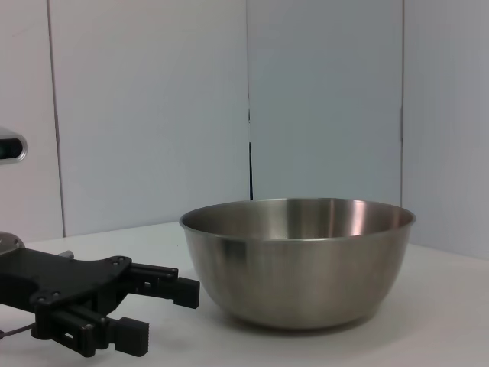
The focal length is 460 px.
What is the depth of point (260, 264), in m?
0.356
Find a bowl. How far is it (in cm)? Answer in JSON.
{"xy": [299, 264], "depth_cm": 34.9}
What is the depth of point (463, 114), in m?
0.594
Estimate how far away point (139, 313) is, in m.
0.442
